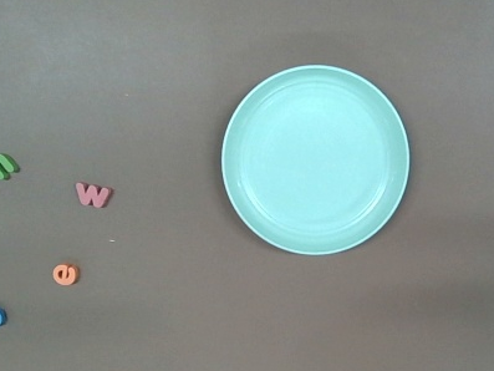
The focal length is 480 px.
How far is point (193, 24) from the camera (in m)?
0.494
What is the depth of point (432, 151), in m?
0.532
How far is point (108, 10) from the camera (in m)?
0.489
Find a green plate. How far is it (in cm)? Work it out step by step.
Location: (315, 159)
Edge pixels: (248, 227), (383, 92)
Size in pixels = sqrt((383 - 248)^2 + (227 - 92)^2) = 191 px
Physical size ≈ 20.0 cm
Distance = focal length * physical size / size in pixels = 480 * 20.0 / 191 = 50.3 cm
